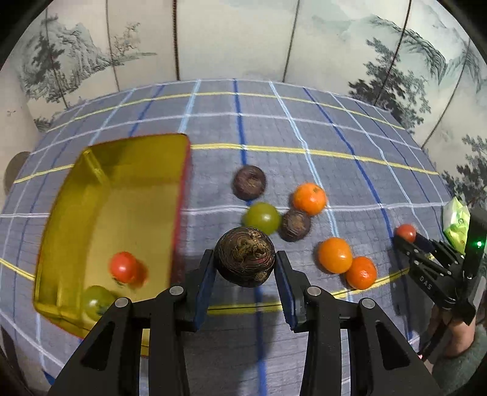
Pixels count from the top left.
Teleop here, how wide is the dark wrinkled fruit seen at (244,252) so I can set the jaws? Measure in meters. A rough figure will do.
Approx. 0.04 m.
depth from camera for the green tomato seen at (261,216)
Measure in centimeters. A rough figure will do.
Approx. 18 cm.
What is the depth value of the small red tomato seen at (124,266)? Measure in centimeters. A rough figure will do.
Approx. 14 cm.
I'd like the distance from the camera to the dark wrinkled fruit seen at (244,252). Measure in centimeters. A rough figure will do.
Approx. 11 cm.
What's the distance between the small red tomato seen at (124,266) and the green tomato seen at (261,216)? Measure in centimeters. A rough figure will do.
Approx. 14 cm.
